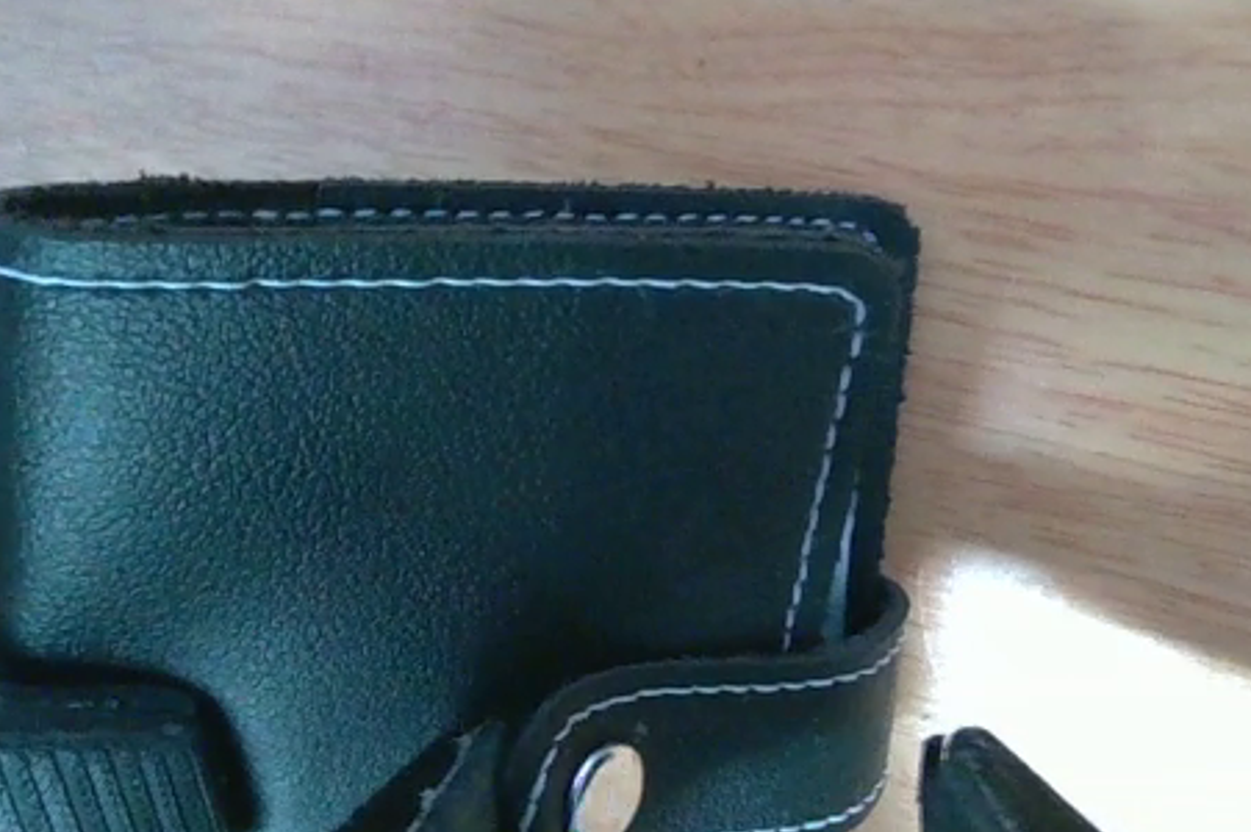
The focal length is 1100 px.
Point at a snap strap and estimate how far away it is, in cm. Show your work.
Location: (733, 752)
Edge pixels: (512, 822), (892, 699)
Size in pixels = √((892 - 512)² + (822 - 699)²) = 399 px
True size ≈ 3.5 cm
Distance = focal length · true size / size in pixels = 1100 · 3.5 / 399 = 9.6 cm
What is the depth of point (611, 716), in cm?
8.7
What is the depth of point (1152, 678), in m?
0.112
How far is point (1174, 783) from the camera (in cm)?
11.4
